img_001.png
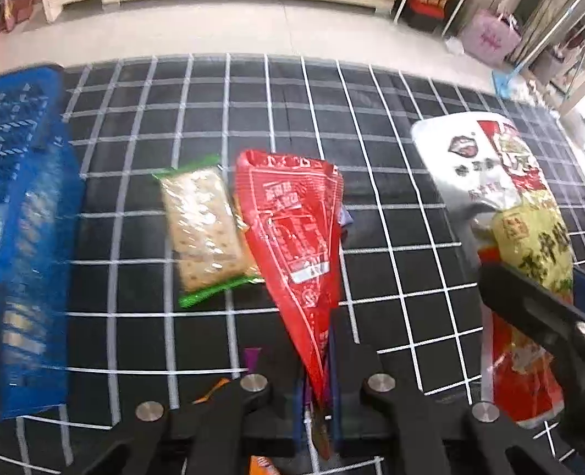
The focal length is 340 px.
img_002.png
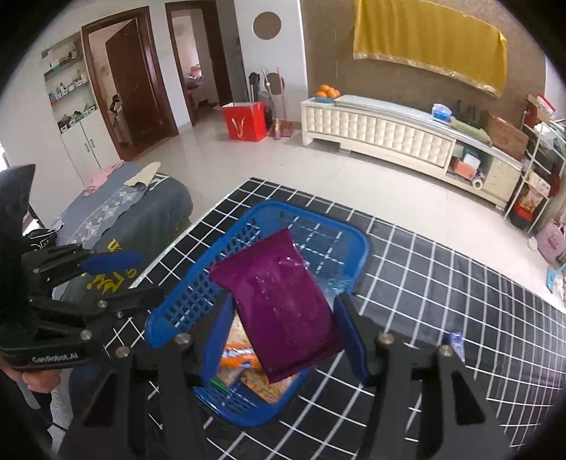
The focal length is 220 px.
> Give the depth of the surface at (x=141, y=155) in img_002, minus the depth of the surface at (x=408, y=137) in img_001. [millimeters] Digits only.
1785
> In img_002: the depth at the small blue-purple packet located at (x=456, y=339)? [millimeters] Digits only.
237
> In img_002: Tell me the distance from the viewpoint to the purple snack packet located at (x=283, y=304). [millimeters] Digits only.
112
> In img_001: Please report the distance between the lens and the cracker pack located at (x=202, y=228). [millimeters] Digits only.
295
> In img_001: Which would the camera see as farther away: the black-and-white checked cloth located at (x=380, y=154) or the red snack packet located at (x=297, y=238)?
black-and-white checked cloth
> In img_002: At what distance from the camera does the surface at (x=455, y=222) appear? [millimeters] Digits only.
993
